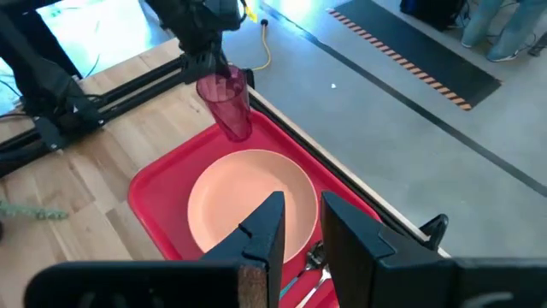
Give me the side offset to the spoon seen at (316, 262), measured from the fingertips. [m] Right 0.058 m.
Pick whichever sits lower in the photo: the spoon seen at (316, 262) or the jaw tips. The spoon seen at (316, 262).
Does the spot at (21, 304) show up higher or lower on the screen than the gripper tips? Lower.
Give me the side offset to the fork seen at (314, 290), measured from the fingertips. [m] Right 0.052 m.
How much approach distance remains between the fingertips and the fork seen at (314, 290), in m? 0.281 m.
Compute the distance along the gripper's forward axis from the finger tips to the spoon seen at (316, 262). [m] 0.313 m.
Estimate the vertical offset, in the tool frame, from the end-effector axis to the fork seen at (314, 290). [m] Down 0.344 m.
